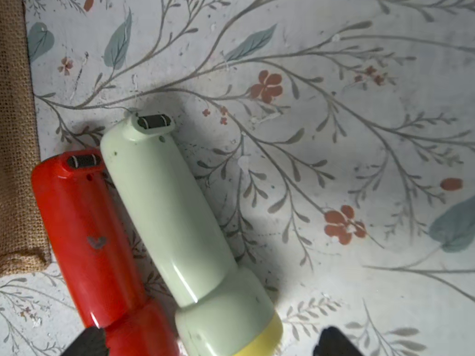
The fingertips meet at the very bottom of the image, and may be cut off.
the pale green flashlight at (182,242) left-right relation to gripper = Left
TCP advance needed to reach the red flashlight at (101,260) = 2.3 inches
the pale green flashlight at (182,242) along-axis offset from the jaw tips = 2.0 inches
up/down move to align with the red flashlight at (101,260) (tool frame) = Down: 0.8 inches
